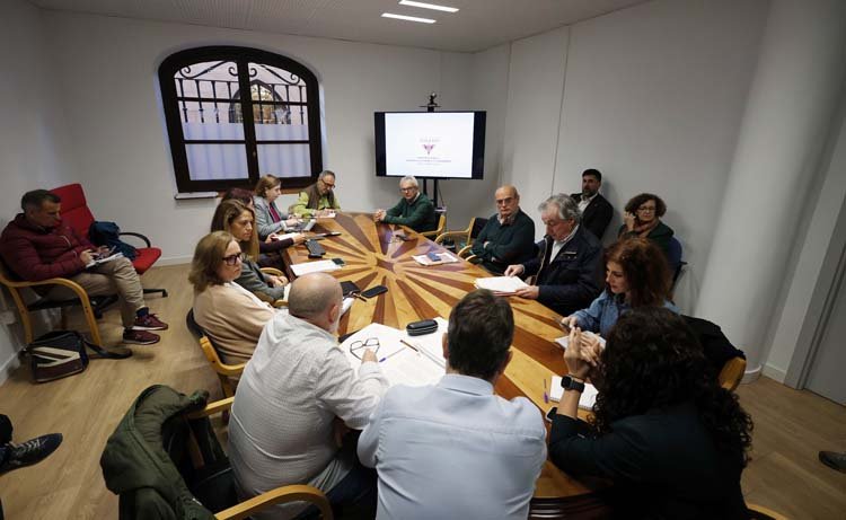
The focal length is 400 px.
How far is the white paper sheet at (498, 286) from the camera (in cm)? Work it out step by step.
Edge pixels: (474, 285), (528, 285)
Actual size across the line of sight ≈ 32.2 cm
Apparent size = 528 - 474 = 54 px
Distance from the camera = focal length · actual size / apparent size = 400 · 32.2 / 54 = 238.5 cm
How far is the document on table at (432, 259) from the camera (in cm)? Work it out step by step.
Edge pixels: (414, 260), (455, 256)
Actual size across the line of sight ≈ 29.2 cm
Apparent size = √((455 - 414)² + (260 - 256)²) = 41 px
Distance from the camera = focal length · actual size / apparent size = 400 · 29.2 / 41 = 284.9 cm
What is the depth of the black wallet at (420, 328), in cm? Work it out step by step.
Edge pixels: (406, 330), (438, 324)
Actual size across the line of sight ≈ 14.3 cm
Apparent size = √((438 - 406)² + (330 - 324)²) = 33 px
Distance from the camera = focal length · actual size / apparent size = 400 · 14.3 / 33 = 173.3 cm
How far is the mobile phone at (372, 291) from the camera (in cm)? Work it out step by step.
Edge pixels: (361, 296), (387, 287)
Actual size across the line of sight ≈ 15.4 cm
Apparent size = √((387 - 361)² + (296 - 287)²) = 28 px
Distance from the camera = focal length · actual size / apparent size = 400 · 15.4 / 28 = 220.0 cm
